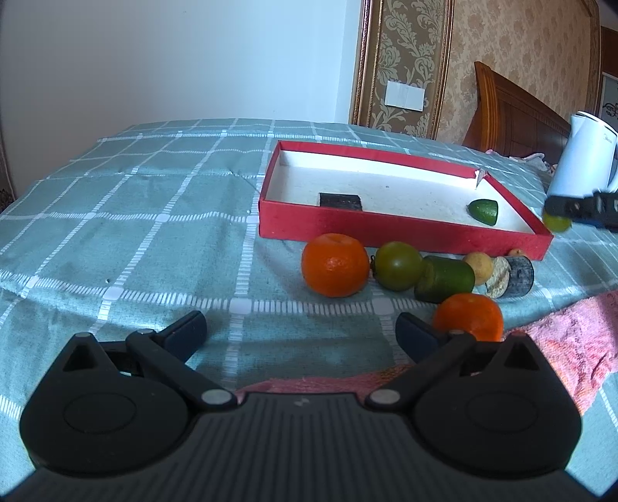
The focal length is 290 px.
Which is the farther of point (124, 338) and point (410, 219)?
point (410, 219)

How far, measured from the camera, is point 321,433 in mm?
49

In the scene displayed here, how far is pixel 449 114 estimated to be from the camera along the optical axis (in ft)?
3.41

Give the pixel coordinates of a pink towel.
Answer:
(572, 343)

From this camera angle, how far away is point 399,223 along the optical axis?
21.8 centimetres

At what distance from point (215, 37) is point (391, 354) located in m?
0.93

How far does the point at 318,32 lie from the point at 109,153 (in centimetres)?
74.6

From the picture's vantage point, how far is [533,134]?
1150 mm

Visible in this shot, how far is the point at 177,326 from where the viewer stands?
11.4 cm

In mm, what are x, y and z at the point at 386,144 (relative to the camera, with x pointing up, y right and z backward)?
(212, 183, -569)

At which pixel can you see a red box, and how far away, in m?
(402,231), 0.223 m

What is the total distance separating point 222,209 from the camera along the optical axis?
0.27m

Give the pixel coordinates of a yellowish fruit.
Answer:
(478, 267)

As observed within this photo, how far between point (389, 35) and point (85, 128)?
1042mm

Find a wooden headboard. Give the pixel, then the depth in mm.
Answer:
(513, 111), 1022 mm

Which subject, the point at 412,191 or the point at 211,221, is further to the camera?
the point at 412,191

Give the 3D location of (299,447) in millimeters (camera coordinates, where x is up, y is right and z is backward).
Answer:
(-39, 0, -45)

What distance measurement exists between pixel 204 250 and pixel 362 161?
0.26 m

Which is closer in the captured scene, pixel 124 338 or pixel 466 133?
pixel 124 338

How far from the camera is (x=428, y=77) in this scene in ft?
2.83

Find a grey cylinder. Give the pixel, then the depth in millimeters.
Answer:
(513, 275), 177 millimeters

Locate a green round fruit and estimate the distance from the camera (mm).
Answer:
(399, 265), 181 mm

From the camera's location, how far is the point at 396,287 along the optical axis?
0.19 m
